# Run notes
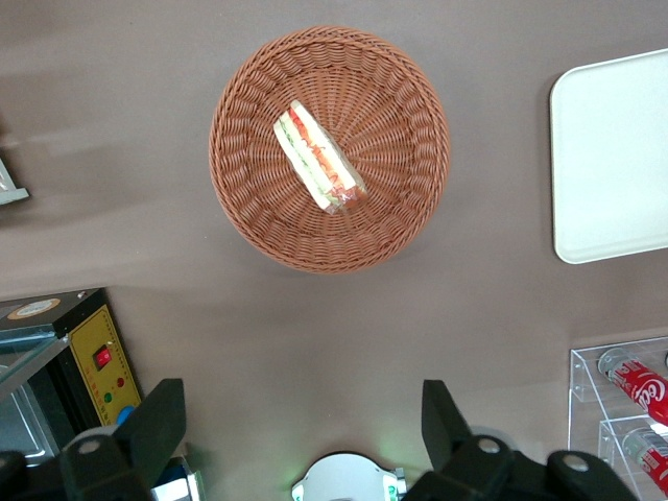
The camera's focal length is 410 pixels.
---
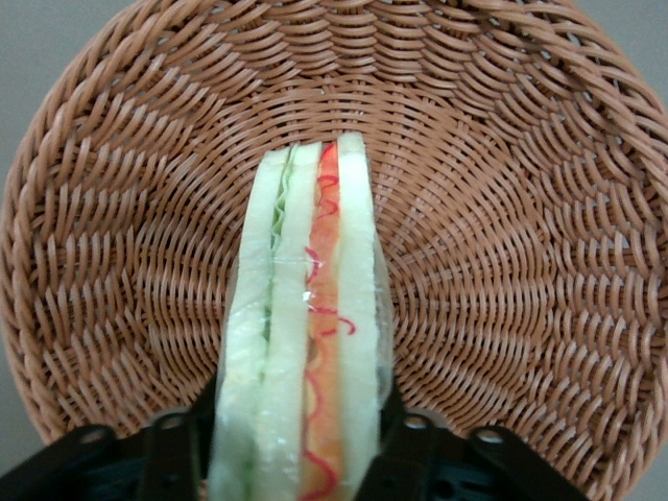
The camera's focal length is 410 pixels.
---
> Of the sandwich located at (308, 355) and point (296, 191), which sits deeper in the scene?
point (296, 191)
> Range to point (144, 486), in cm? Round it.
8
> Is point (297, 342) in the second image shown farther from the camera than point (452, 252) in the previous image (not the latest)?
No.
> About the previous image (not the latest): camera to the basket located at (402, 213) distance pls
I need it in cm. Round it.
54
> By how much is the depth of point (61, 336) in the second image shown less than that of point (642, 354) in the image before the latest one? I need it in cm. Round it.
45
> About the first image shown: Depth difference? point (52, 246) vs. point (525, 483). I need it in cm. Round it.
49
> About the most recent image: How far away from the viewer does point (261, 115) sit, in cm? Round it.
19
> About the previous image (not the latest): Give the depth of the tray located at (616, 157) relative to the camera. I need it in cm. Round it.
55
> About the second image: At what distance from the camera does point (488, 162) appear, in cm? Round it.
19
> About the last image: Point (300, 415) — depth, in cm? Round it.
11
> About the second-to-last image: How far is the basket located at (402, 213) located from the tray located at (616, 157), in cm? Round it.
30
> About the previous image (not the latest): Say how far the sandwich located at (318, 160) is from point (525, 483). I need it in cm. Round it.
39
